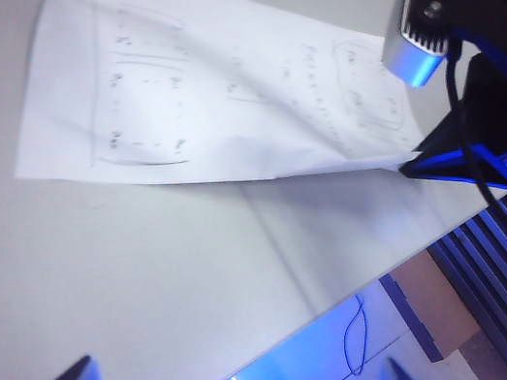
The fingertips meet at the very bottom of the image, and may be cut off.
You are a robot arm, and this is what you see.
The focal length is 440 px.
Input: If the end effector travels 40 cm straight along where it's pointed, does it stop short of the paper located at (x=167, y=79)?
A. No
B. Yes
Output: A
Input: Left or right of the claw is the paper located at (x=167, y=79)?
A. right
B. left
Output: B
